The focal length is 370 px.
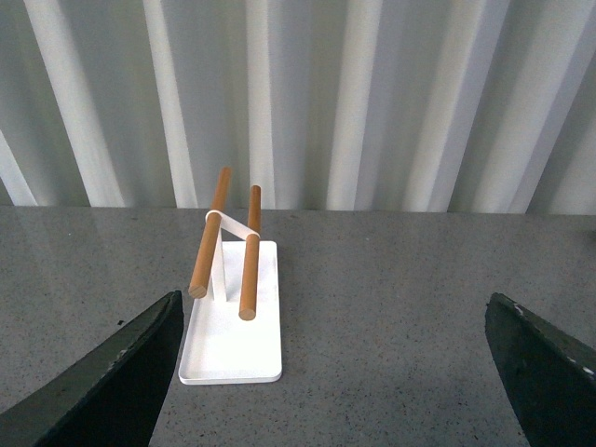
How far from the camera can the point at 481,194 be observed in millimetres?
733

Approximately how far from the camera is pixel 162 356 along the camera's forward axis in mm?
87

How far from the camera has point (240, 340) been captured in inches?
17.07

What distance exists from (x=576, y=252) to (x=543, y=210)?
0.567 feet

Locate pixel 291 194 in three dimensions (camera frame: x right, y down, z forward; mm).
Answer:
(-11, -66, 700)

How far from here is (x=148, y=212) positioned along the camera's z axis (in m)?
0.679

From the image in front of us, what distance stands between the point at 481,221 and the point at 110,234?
67.0 centimetres

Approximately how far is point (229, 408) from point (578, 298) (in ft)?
1.657

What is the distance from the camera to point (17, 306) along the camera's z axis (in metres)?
0.466

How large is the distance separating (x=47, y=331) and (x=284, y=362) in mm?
283

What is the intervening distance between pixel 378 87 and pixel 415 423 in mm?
473

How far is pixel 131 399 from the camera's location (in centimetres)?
7.5

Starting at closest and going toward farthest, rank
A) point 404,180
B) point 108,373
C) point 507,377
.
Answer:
point 108,373 → point 507,377 → point 404,180

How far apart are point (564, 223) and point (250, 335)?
648 millimetres

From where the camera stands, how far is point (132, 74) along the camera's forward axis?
590 mm

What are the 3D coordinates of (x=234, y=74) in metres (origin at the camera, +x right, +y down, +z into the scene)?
(-0.101, -0.246, 0.591)

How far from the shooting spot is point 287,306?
487mm

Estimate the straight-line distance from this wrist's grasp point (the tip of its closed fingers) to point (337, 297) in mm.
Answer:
415

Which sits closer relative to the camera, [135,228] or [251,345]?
[251,345]

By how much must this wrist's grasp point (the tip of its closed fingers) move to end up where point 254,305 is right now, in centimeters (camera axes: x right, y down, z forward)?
(-4.7, 4.7, 23.0)

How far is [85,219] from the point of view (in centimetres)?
65.1

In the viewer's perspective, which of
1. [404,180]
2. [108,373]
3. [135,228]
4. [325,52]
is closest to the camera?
[108,373]

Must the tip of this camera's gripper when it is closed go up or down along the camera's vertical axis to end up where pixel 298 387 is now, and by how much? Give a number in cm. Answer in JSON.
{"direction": "down", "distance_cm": 14.4}

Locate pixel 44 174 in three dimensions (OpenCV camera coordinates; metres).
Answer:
(-0.459, -0.099, 0.667)

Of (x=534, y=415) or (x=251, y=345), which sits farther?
(x=251, y=345)

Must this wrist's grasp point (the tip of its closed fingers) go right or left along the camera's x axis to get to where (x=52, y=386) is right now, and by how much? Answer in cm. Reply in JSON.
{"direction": "left", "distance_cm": 5.2}

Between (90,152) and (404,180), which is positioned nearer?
(90,152)
